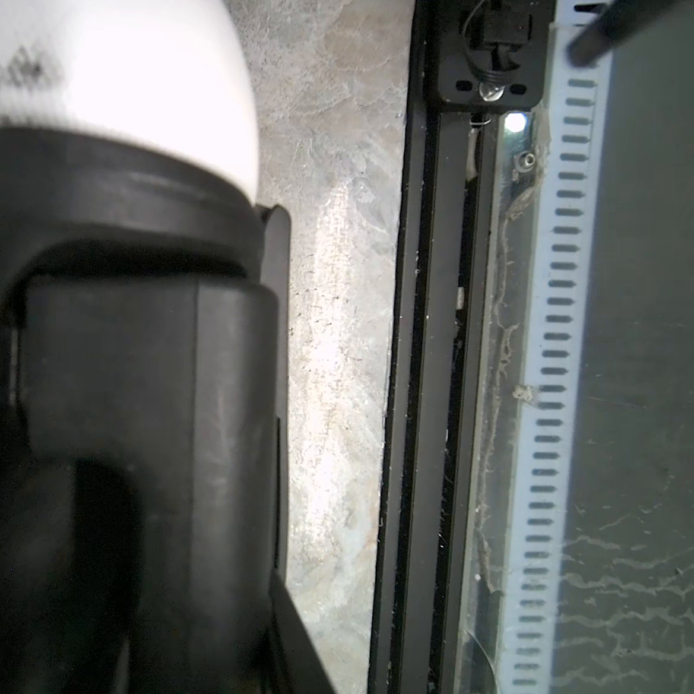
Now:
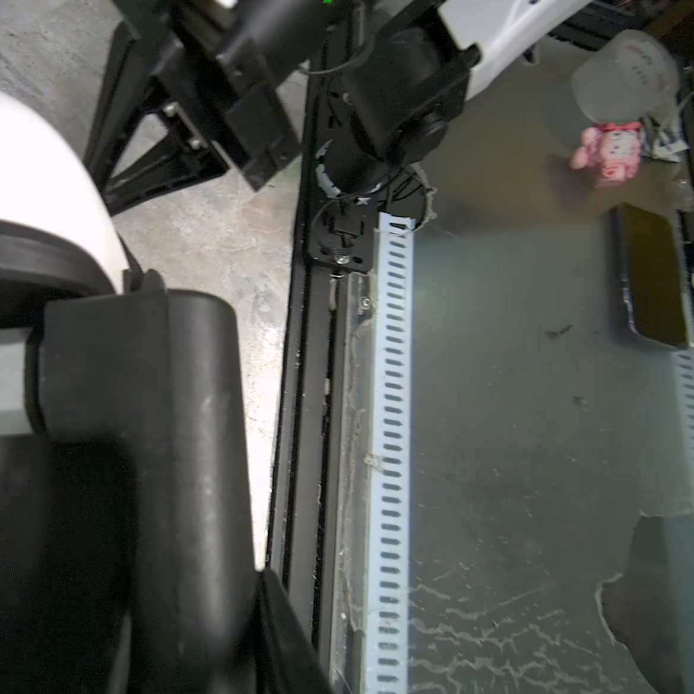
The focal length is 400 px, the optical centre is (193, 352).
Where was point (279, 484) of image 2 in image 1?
[395, 436]
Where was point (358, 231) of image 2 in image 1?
[524, 36]
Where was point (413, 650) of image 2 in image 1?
[565, 606]
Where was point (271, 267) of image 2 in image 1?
[374, 129]
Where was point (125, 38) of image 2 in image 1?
out of view
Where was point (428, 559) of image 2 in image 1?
[595, 506]
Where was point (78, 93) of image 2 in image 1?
out of view
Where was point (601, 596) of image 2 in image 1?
out of view
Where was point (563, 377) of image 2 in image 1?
out of view
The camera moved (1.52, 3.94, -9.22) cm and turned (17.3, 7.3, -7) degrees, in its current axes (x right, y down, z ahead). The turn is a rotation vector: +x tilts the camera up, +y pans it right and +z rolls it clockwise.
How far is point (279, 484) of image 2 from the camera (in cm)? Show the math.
In image 1: (395, 436)
Lens distortion: small, but non-square pixels can throw off triangulation
Estimated depth ~ 34.4 cm
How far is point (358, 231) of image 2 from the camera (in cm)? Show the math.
In image 1: (524, 36)
Lens distortion: small, but non-square pixels can throw off triangulation
Estimated depth ~ 38.7 cm
